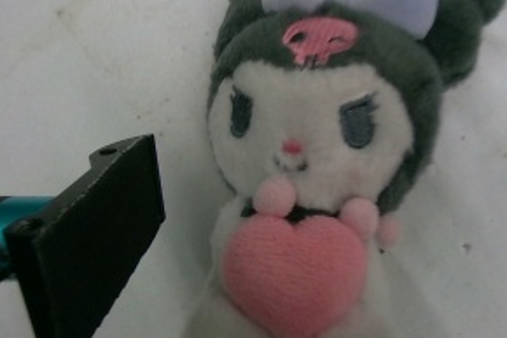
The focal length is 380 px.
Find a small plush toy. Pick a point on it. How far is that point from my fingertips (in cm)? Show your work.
Where the fingertips would meet: pixel (330, 154), depth ~ 11.2 cm
Small plush toy: pixel (343, 56), depth ~ 8.6 cm
Ahead = object depth - fingertip depth = 8.6 - 11.2 = -2.6 cm
Right of the fingertips ~ 0.1 cm
Down from the fingertips ~ -2.4 cm
Distance = sqrt(ahead**2 + right**2 + down**2) = sqrt((-2.6)**2 + 0.1**2 + (-2.4)**2) = 3.5 cm
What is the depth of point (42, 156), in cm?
13.8
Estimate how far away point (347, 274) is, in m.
0.08
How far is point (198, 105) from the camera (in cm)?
13.6
